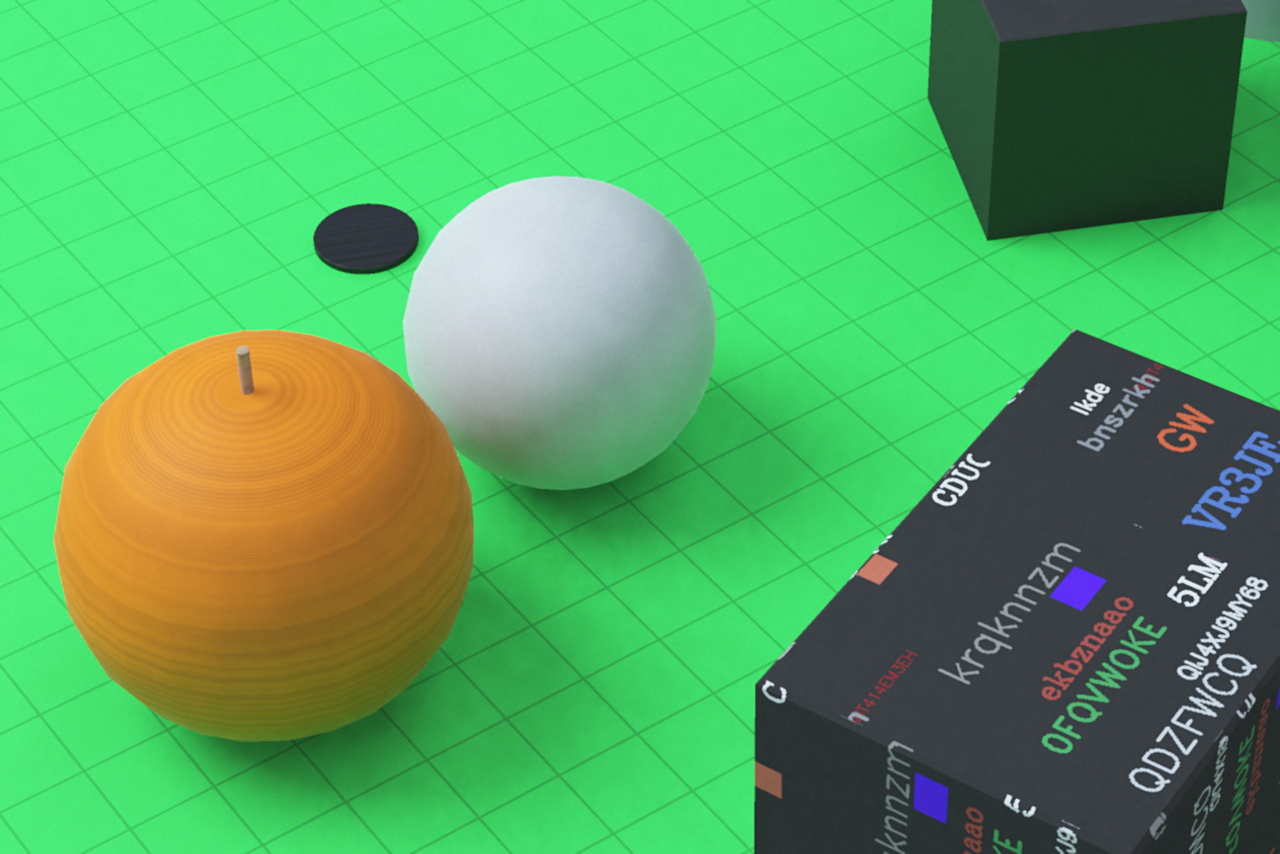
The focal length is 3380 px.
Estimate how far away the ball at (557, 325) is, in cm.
70.6
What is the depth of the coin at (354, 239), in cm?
80.5
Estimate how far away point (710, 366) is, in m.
0.716
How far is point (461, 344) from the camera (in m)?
0.695
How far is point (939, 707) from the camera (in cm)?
45.5
